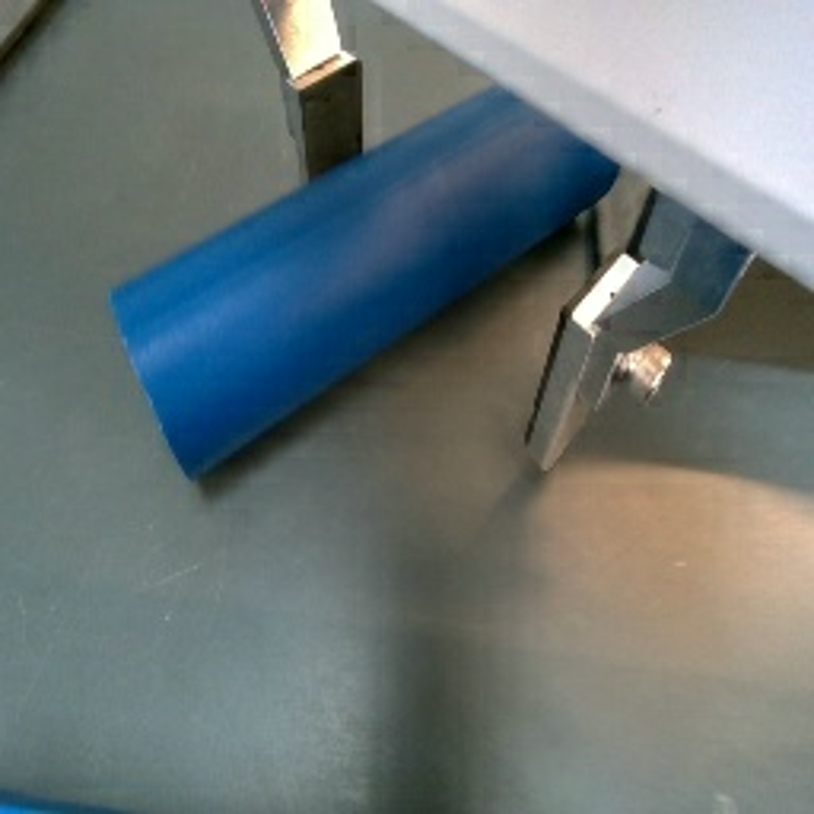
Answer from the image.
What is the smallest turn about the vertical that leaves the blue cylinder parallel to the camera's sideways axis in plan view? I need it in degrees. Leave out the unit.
33
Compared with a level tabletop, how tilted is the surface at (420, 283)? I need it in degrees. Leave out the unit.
75
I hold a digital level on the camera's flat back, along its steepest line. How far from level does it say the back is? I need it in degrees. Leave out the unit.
34
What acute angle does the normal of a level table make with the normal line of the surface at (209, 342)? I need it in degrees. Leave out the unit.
39
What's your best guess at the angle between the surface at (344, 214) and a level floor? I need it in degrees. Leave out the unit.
12
